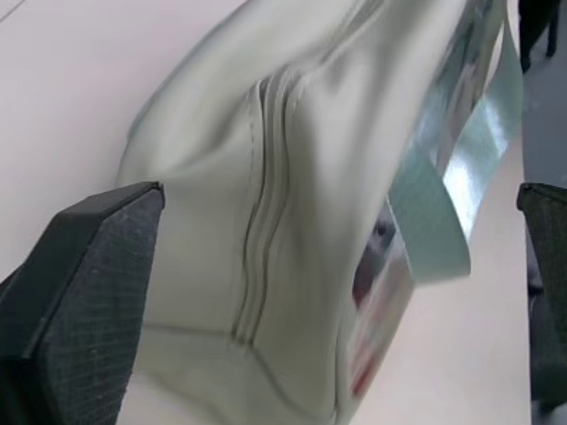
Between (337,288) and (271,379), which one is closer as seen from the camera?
(337,288)

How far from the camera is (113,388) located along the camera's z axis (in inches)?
3.12

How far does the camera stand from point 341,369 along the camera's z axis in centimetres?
15.9

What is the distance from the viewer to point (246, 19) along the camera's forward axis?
0.578 feet

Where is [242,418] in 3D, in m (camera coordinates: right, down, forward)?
(-0.016, 0.082, 0.232)

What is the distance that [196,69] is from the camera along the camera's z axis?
16.0 cm

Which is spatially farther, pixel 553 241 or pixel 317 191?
pixel 317 191

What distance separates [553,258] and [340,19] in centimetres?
11.9

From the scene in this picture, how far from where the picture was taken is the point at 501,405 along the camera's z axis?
25.6 centimetres

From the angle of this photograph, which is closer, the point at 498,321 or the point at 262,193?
the point at 262,193

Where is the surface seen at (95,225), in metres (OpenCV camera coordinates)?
(-0.025, 0.002, 0.077)

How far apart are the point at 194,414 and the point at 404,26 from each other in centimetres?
17.3

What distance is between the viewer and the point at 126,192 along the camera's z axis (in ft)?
0.316

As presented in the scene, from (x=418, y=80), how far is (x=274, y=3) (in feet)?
0.196

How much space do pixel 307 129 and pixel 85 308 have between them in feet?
0.260

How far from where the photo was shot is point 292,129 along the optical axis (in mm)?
138

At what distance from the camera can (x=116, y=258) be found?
8.0 cm

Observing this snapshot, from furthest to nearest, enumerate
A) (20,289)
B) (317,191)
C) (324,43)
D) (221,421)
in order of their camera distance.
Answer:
(221,421)
(324,43)
(317,191)
(20,289)

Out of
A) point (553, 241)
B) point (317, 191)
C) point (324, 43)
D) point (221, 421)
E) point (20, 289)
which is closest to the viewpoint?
point (20, 289)

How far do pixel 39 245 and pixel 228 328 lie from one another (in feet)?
0.321

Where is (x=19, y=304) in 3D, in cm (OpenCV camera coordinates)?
(-3.0, 1.0, 6.5)

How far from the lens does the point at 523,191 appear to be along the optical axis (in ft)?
0.351
